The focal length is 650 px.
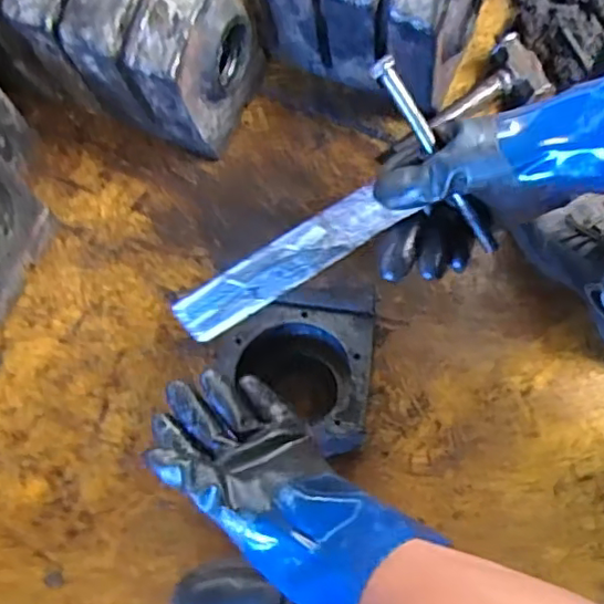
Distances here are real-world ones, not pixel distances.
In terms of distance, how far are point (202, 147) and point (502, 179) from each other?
0.508 meters

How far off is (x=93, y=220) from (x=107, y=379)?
21.0 centimetres

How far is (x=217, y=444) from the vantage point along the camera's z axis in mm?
540

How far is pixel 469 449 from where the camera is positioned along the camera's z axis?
71.6 centimetres

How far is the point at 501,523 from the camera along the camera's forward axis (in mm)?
683

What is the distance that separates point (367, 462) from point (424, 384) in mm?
114

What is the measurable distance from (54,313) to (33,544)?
26.6 centimetres

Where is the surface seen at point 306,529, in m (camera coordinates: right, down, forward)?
(0.006, 0.160, 0.445)

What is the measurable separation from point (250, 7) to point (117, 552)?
0.649 metres

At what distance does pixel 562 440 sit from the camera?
705mm

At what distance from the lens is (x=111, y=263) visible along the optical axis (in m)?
0.841

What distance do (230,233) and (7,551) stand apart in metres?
0.438

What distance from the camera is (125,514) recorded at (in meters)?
0.734

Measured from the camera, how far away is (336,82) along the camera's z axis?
0.884 metres

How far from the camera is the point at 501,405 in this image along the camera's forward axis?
0.730 meters

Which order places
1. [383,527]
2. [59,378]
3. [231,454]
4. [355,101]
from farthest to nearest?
[355,101], [59,378], [231,454], [383,527]

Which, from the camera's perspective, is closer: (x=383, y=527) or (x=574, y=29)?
(x=383, y=527)

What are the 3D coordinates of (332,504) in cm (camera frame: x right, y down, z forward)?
(2.4, 14.3, 44.6)

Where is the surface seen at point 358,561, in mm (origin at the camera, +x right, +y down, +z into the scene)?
(39, 167, 405)

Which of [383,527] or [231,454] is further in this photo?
[231,454]

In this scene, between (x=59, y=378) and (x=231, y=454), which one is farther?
(x=59, y=378)

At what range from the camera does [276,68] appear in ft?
2.976

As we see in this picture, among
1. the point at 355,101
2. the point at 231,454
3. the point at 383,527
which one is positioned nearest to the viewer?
the point at 383,527
